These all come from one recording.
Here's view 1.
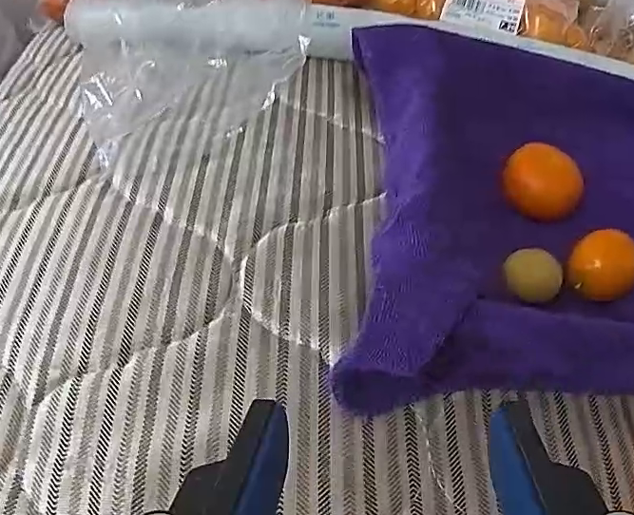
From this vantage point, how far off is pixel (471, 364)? 20.4 cm
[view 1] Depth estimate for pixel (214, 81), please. 30.8 cm
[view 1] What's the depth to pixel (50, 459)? 18.5 cm
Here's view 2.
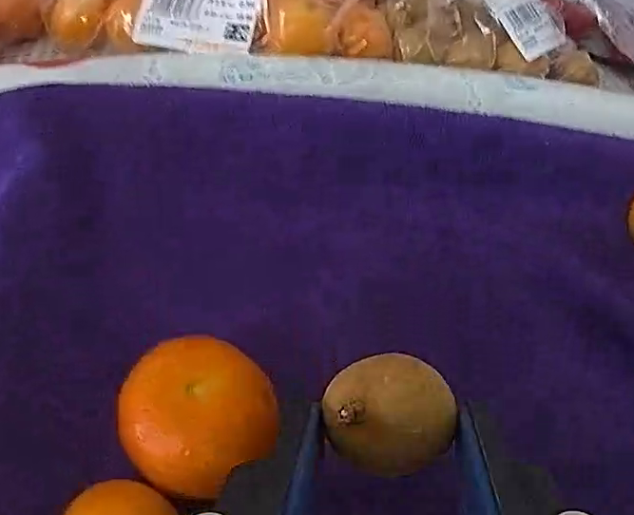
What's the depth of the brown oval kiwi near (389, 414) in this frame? 10.5 cm
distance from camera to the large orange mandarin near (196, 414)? 12.6 cm
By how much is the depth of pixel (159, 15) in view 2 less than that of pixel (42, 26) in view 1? 13.5 cm
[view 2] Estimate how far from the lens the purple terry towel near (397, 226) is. 20.0 cm
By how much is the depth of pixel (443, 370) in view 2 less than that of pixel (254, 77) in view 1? 14.5 cm
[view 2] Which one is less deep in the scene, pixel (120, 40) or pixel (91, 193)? pixel (91, 193)
